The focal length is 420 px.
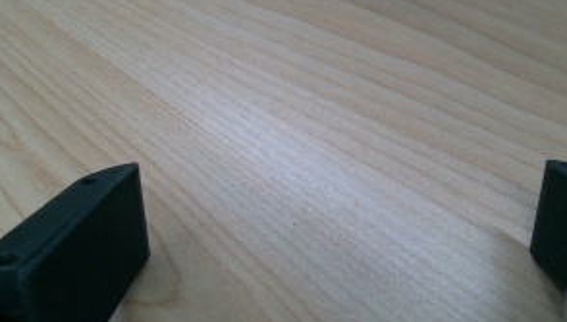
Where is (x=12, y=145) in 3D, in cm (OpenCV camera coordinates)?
(-8.9, -0.5, 14.1)

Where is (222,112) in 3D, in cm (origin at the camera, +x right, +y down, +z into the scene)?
(-2.1, -1.7, 14.6)

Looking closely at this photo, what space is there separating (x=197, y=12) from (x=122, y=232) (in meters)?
0.127

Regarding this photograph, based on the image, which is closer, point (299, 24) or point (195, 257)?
point (195, 257)

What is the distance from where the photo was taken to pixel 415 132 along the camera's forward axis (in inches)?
5.45

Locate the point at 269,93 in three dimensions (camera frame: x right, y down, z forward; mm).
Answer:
(-5, -24, 151)

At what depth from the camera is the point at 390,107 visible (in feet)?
0.478

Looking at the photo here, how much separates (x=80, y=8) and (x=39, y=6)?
0.062 feet

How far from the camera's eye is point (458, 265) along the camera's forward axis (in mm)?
111

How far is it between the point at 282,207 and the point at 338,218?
17 mm

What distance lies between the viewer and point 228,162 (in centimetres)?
13.3

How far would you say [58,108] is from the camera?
0.150 m

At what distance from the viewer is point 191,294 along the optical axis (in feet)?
0.360

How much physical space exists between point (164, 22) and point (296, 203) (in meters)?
0.105

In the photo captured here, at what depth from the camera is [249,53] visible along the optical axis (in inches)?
6.47

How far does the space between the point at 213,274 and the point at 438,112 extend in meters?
0.092

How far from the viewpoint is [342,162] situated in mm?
132

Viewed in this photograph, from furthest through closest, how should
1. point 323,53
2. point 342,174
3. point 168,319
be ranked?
point 323,53, point 342,174, point 168,319

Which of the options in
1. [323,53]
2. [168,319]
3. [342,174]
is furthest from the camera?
[323,53]

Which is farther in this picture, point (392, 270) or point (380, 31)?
point (380, 31)

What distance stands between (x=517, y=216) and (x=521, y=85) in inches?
2.26

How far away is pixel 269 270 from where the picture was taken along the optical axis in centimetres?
11.3

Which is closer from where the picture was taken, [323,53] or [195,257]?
[195,257]
